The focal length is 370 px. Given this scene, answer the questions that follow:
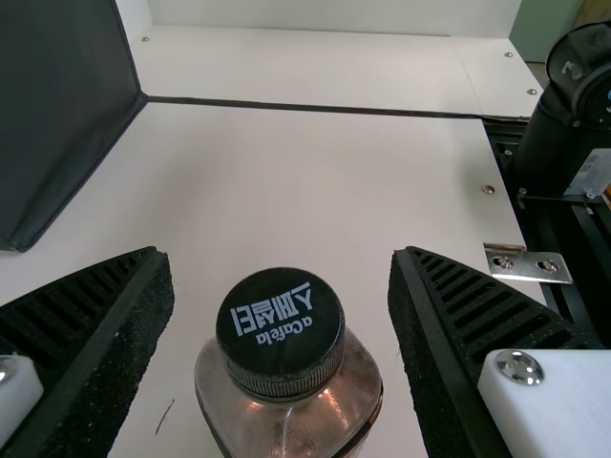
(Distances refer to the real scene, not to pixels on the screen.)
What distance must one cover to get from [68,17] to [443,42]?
1.931 ft

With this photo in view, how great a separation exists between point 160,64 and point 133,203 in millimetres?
337

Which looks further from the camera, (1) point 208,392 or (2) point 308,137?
(2) point 308,137

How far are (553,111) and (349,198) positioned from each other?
0.21 meters

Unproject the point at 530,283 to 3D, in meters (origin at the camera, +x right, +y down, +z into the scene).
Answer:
(0.194, 0.052, 0.318)

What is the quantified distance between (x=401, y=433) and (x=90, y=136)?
16.62 inches

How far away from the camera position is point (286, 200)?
1.273ft

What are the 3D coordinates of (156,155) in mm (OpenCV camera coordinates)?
(-178, -82, 442)

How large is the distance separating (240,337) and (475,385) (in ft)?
0.21

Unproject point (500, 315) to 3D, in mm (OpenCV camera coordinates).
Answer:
(45, 21, 84)

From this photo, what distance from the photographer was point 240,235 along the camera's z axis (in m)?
0.36

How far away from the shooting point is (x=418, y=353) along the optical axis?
9.0 centimetres

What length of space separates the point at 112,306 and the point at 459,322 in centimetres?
8.3

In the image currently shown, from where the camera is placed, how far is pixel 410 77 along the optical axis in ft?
1.89

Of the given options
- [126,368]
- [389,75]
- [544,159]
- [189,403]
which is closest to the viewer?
[126,368]

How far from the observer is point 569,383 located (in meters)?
0.06

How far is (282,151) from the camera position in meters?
0.45

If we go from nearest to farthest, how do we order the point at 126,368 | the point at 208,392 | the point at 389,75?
the point at 126,368 < the point at 208,392 < the point at 389,75

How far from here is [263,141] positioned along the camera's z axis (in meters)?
0.46

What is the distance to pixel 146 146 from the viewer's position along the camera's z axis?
0.45 m

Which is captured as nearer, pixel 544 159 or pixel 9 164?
pixel 9 164

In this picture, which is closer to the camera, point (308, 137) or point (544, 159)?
point (544, 159)

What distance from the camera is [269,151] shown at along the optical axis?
447 millimetres
